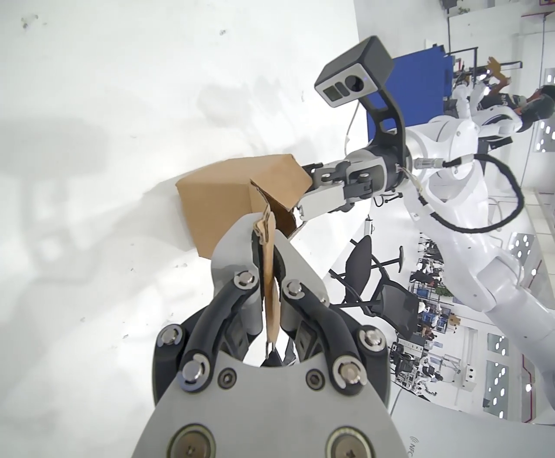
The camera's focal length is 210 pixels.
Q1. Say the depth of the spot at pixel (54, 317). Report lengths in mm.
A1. 148

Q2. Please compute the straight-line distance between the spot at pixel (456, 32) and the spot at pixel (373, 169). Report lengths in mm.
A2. 7292

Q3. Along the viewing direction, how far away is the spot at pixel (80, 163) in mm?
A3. 149

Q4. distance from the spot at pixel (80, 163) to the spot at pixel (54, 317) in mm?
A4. 120

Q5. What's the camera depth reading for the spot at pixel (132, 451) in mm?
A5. 199

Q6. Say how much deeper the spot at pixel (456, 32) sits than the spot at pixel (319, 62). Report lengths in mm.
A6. 3741

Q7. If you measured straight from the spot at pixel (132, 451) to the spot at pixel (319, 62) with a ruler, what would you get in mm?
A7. 614

